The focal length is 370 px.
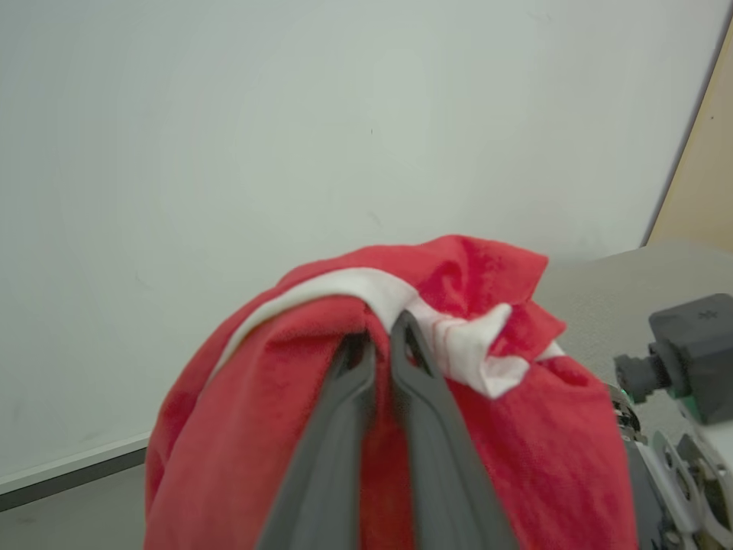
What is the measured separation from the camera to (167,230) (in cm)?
57.1

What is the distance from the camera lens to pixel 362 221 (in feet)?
2.457

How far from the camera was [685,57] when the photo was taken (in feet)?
3.656

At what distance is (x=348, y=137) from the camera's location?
0.671m

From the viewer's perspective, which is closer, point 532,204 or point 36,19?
point 36,19

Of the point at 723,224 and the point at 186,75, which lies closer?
the point at 186,75

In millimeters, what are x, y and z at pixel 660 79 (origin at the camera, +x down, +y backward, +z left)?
(-596, -1093, -892)

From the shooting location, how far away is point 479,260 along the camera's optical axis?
11.4 centimetres

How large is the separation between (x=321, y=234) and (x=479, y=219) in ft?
1.390

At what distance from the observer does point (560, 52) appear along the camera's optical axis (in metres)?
0.850

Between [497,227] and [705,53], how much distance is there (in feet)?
3.273

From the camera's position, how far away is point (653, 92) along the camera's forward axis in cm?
110.2

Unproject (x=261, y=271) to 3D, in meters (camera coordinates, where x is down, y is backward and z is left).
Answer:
(-0.006, -0.675, 0.188)

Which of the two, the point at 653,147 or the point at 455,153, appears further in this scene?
the point at 653,147

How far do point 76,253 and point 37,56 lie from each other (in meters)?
0.243

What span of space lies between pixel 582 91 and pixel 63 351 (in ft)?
4.008

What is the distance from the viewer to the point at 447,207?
33.62 inches
